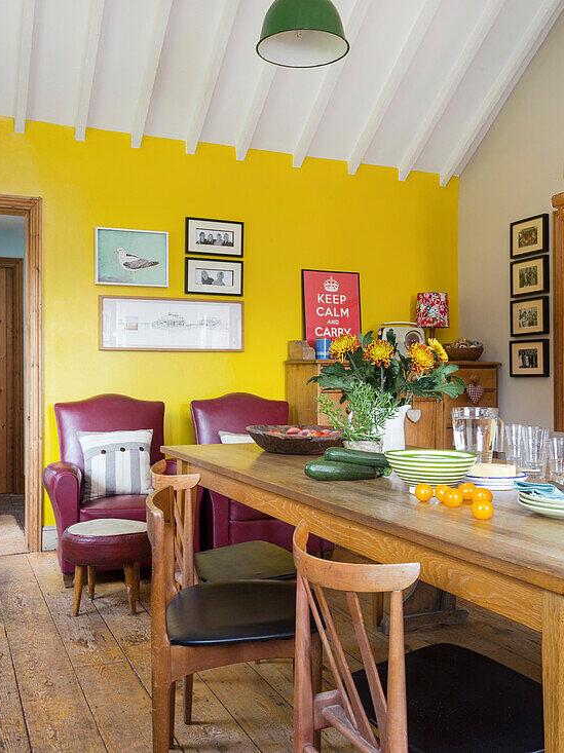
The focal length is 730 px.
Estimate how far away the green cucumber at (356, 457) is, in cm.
198.1
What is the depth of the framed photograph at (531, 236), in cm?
495.7
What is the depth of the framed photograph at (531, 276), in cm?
494.5
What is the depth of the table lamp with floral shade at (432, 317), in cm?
551.2
